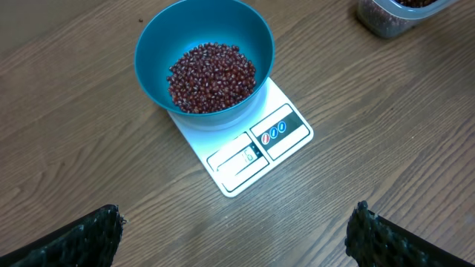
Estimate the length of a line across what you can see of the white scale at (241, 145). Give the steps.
Physical size ≈ 15.1 cm
Edges: (198, 156), (286, 96)
Size in pixels = sqrt((286 - 198)^2 + (156 - 96)^2) = 107 px
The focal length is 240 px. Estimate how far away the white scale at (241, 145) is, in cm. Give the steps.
Distance from the camera = focal length * physical size / size in pixels = 240 * 15.1 / 107 = 33.9 cm
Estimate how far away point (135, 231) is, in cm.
32.4
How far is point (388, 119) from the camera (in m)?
0.35
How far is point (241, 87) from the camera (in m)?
0.33
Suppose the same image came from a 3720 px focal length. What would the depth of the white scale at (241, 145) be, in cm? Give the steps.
Distance from the camera = focal length * physical size / size in pixels = 3720 * 15.1 / 107 = 525.0 cm
